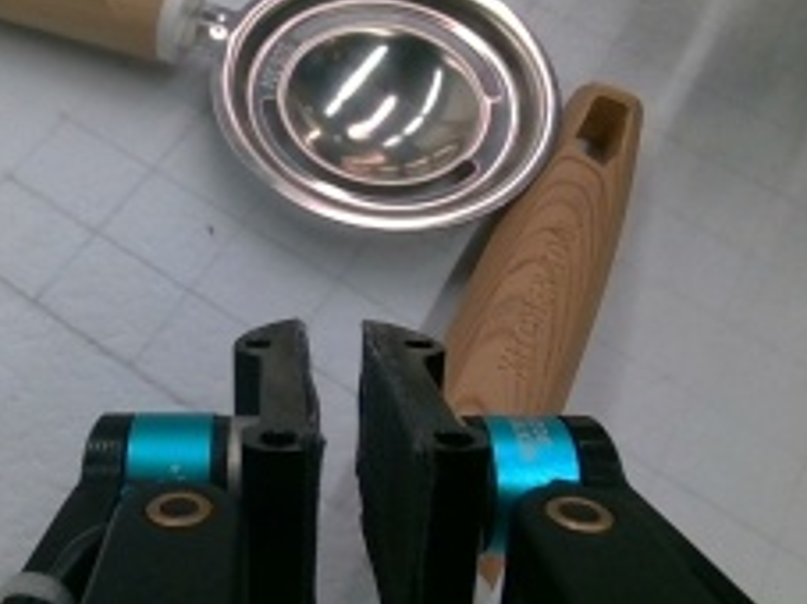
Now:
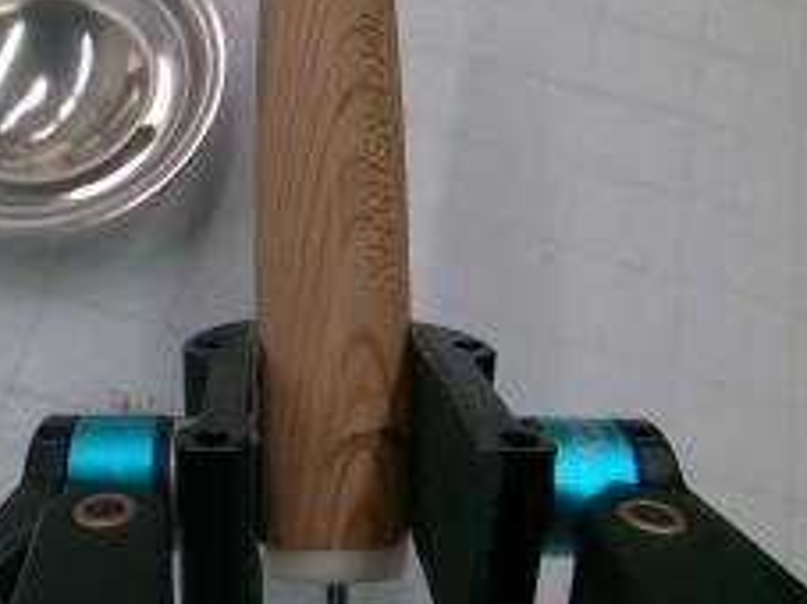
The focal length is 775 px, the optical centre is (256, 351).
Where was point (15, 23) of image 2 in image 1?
[379, 46]
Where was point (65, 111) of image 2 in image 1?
[408, 128]
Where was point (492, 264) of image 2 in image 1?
[755, 377]
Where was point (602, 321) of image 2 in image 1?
out of view
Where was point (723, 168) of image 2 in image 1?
out of view
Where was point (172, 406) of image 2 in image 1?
hidden
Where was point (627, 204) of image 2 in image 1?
out of view
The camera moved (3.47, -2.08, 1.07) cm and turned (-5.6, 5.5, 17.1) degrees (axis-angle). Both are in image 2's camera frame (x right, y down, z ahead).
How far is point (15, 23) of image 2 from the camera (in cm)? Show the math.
Same point in image 1: (379, 46)
Lens distortion: small
Without the rotation = (379, 46) rotated by (5.6, -5.5, -17.1) degrees = (198, -55)
Parallax in x = 198 - 15 = 183 px
Pixels from centre = 198 - 256 = -58 px
Depth = (focal length * move right - pixels from centre * move ahead) / parallax = (775 * 3.47 - (-58) * 1.07) / 183 = (2689.25 - (-62.06)) / 183 = 2751.31 / 183 = 15.0 cm
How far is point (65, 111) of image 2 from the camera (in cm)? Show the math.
Same point in image 1: (408, 128)
Lens distortion: small
Without the rotation = (408, 128) rotated by (5.6, -5.5, -17.1) degrees = (252, 22)
Parallax in x = 252 - 65 = 187 px
Pixels from centre = 252 - 256 = -4 px
Depth = (focal length * move right - pixels from centre * move ahead) / parallax = (775 * 3.47 - (-4) * 1.07) / 187 = (2689.25 - (-4.28)) / 187 = 2693.53 / 187 = 14.4 cm
